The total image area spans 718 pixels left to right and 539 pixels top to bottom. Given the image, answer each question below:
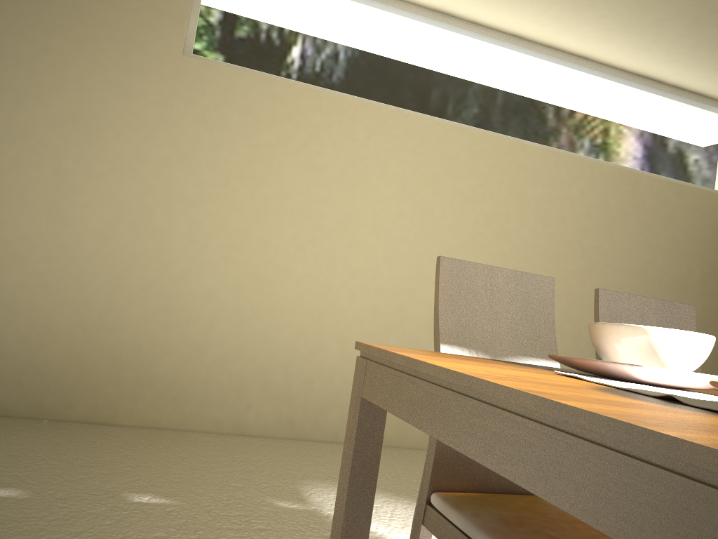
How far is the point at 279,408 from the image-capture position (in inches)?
152

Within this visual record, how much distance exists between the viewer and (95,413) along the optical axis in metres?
3.53

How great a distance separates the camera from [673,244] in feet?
15.9

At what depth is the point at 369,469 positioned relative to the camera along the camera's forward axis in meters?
1.21

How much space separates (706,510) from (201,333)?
3474 millimetres

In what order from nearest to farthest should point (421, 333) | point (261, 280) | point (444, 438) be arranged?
point (444, 438) → point (261, 280) → point (421, 333)

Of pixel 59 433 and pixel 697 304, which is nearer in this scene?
pixel 59 433

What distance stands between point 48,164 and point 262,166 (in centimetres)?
120

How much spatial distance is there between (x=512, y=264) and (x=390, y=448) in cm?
153

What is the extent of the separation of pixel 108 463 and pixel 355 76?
2792 mm

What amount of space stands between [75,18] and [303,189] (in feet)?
5.28

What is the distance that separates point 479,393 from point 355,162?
11.0 feet

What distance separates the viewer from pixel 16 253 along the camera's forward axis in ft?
11.2

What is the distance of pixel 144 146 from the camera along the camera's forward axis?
363 centimetres

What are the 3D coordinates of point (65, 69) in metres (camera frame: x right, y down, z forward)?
(-1.66, -1.13, 3.51)

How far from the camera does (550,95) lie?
15.2 ft

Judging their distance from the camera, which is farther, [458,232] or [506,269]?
[458,232]

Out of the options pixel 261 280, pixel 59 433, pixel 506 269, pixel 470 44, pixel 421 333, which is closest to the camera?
pixel 506 269

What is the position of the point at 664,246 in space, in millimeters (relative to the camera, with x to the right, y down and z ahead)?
(2359, -176, 4804)

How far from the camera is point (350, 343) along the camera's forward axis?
401 centimetres

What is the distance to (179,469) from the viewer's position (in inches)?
114

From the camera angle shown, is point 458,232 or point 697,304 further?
point 697,304

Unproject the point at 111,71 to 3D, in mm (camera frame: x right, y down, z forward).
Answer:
(-1425, -1138, 3586)
